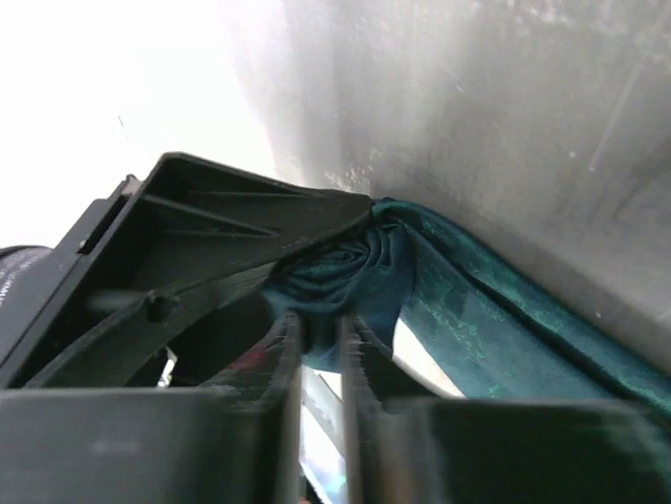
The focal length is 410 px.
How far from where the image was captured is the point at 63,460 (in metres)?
0.031

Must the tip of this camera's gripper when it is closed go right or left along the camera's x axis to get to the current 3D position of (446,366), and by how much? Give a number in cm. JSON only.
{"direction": "right", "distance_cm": 4.7}

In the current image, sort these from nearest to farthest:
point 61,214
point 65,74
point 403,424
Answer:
point 403,424 → point 65,74 → point 61,214

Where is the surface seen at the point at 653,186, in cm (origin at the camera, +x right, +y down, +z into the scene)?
(6.1, -1.3, 7.7)

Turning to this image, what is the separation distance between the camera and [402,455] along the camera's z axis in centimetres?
3.3

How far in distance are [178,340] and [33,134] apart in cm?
72.6

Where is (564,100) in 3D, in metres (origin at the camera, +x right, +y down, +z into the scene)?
(0.047, -0.032, 0.084)

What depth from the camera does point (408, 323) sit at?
17.1 cm

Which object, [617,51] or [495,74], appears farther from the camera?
[495,74]

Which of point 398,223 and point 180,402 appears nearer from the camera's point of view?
point 180,402

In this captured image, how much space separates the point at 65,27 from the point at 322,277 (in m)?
0.732

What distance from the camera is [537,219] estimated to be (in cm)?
10.3

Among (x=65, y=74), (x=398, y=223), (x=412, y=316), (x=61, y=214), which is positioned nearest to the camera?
(x=398, y=223)

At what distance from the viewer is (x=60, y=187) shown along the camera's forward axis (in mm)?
768

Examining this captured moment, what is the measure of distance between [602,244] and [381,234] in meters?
0.071

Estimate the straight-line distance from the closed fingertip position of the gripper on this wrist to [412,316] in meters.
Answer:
0.039

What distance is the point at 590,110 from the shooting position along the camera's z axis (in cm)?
8.1

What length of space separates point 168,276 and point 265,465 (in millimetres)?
94

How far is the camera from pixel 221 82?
0.240 m

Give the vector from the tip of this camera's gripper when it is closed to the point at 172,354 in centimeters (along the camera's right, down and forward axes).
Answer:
(-6.5, 2.1, 2.3)

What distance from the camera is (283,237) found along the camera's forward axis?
5.44 inches

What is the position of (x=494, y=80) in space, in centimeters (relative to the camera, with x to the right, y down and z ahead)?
(3.7, -4.1, 9.5)

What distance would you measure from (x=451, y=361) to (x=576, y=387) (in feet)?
0.169

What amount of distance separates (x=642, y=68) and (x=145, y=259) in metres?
0.138

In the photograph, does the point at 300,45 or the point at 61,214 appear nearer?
the point at 300,45

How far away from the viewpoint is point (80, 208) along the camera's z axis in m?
0.813

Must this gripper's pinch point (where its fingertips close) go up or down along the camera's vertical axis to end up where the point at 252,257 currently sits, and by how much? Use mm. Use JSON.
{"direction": "up", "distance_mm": 19}
